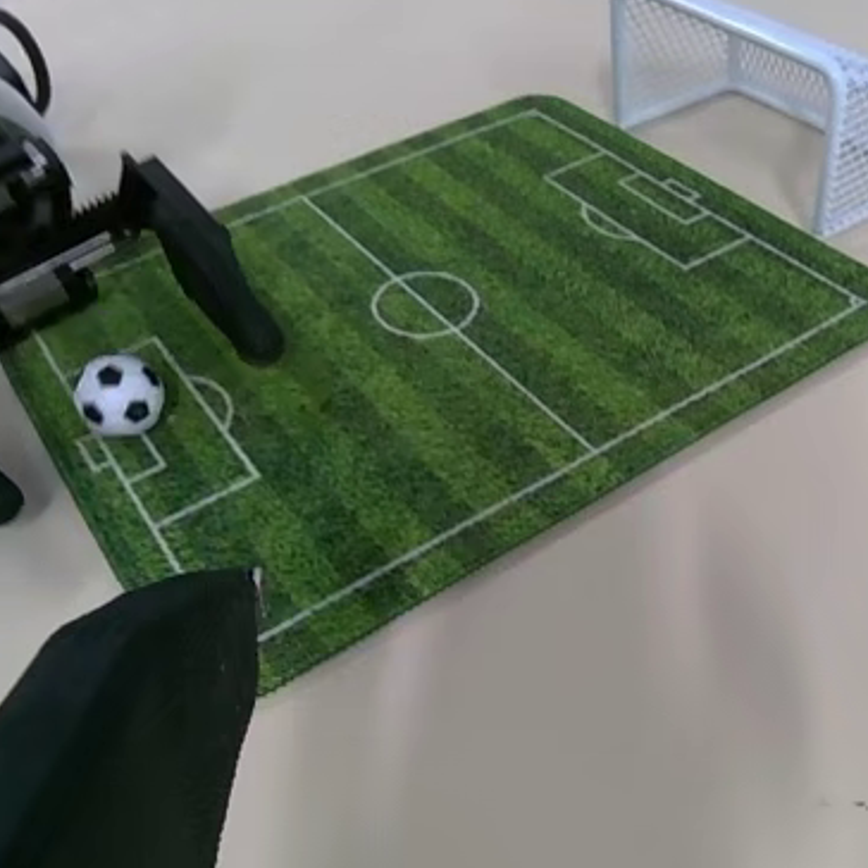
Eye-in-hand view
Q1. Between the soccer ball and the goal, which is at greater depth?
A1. The goal

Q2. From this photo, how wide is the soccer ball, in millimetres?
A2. About 23 millimetres

